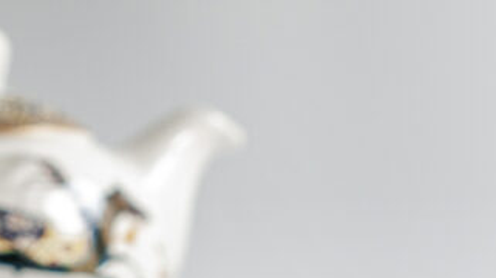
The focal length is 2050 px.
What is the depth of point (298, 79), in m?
0.927
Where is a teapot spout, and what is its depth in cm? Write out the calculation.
Position in the image: (180, 164)
Edges: (170, 257), (200, 108)
Span in the image = √((200 − 170)² + (257 − 108)²) = 152 px
Real span ≈ 5.3 cm
Depth = focal length × real span ÷ span in the image = 2050 × 5.3 ÷ 152 = 71.5 cm
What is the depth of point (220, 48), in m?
0.937
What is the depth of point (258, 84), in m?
0.933
